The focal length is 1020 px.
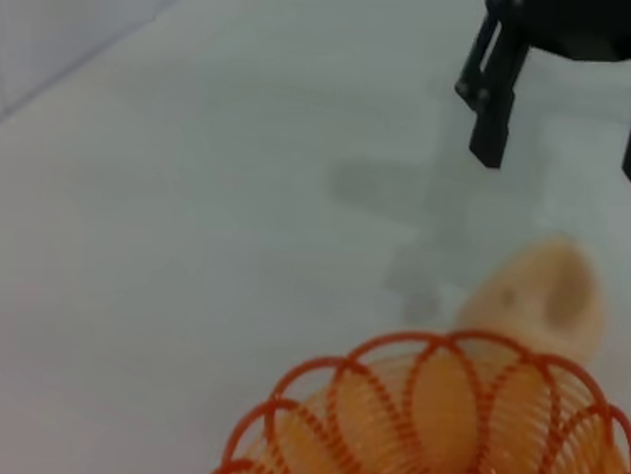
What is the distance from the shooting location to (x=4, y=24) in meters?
0.647

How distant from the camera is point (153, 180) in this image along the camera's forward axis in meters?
0.602

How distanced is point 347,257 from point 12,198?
198mm

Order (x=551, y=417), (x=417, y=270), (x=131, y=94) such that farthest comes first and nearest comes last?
1. (x=131, y=94)
2. (x=417, y=270)
3. (x=551, y=417)

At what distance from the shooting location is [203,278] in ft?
1.697

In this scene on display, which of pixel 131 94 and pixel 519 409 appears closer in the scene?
pixel 519 409

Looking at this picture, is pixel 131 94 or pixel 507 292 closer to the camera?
pixel 507 292

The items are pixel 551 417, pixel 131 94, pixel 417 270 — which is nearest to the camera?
pixel 551 417

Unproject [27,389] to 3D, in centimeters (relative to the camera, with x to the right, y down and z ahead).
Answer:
(-12.4, 6.6, 45.2)

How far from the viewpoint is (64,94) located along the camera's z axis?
701 mm

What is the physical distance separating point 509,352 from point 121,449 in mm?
162

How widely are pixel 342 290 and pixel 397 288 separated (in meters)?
0.028

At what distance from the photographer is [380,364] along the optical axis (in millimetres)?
418

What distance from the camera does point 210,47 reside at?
2.532ft

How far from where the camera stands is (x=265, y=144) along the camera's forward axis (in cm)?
63.5

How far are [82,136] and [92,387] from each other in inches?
9.45

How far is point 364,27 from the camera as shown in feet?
2.627

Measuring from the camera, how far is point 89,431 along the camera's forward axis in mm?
430

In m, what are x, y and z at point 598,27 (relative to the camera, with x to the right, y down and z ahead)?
(0.109, -0.080, 0.387)

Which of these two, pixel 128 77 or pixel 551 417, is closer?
pixel 551 417

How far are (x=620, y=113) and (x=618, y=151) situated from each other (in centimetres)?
5.6

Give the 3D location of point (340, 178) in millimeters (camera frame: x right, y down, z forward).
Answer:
(15, -35, 599)

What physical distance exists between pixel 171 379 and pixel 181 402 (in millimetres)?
17
